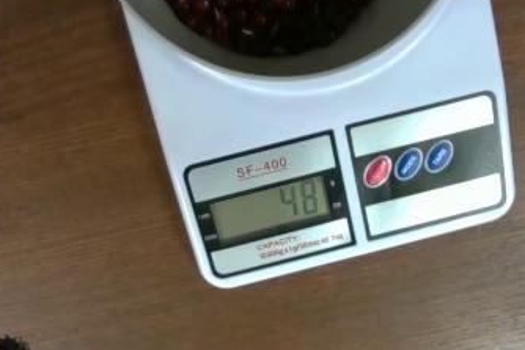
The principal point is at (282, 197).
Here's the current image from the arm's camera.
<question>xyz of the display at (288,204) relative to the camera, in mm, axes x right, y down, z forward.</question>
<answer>3, 3, 231</answer>
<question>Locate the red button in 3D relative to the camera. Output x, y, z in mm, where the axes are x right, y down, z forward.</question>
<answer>45, -12, 231</answer>
